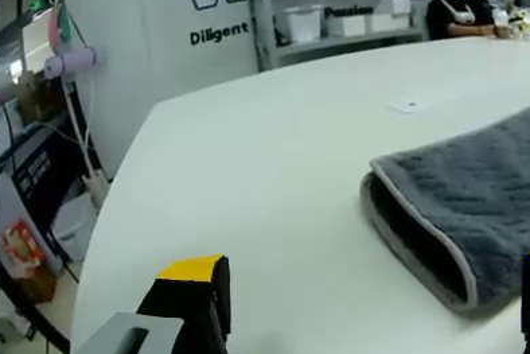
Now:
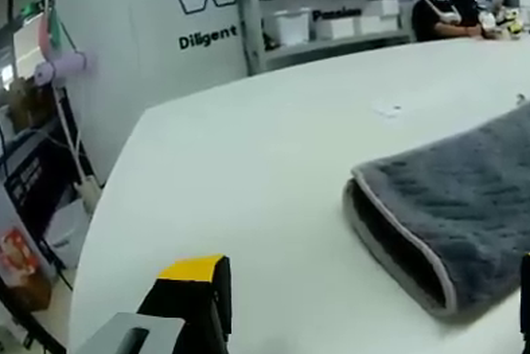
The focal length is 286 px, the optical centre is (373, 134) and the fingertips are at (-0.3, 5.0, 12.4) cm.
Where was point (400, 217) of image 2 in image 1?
[421, 210]
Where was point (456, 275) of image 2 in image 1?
[478, 269]
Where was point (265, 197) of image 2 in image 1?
[277, 192]
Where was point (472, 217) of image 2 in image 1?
[490, 212]
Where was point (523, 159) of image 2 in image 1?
out of view
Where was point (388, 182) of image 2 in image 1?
[407, 176]
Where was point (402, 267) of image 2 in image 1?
[422, 261]
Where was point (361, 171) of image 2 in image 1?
[379, 164]
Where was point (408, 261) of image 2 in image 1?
[427, 256]
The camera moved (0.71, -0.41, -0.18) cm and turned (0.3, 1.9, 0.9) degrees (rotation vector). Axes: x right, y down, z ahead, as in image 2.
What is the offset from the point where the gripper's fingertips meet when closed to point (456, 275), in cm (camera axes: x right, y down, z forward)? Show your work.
Match in image 1: (478, 269)
Lens distortion: too large to triangulate
Depth ≈ 13.9 cm
Right of the camera ≈ 4.6 cm
Down from the camera ≈ 7.7 cm
Offset = (right, down, depth) - fingertips = (4.6, 7.7, 13.9) - (-0.3, 5.0, 12.4) = (4.9, 2.7, 1.5) cm
Between the fingers? no
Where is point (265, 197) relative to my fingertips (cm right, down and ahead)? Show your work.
Match in image 1: (277, 192)
Lens distortion: small
With the camera's turn undone = (277, 192) rotated by (-0.3, -1.9, -0.9) degrees = (267, 196)
Parallax in x = 267 - 265 = 2 px, too small to triangulate
Depth ≈ 26.5 cm
Right of the camera ≈ -10.7 cm
Down from the camera ≈ 6.2 cm
Offset = (right, down, depth) - fingertips = (-10.7, 6.2, 26.5) - (-0.3, 5.0, 12.4) = (-10.4, 1.2, 14.1) cm
Between the fingers? no
